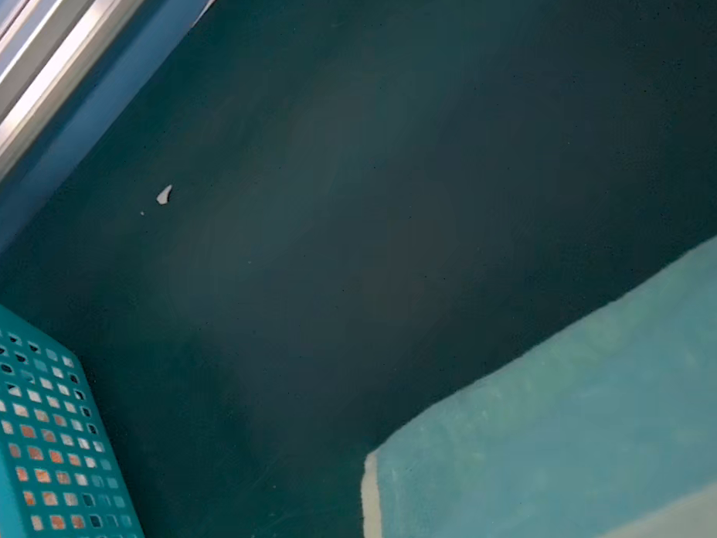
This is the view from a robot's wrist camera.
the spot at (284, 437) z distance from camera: 25.2 cm
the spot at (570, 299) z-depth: 23.1 cm
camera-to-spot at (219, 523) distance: 25.1 cm
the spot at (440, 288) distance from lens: 24.9 cm
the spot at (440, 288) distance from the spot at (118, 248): 19.7 cm
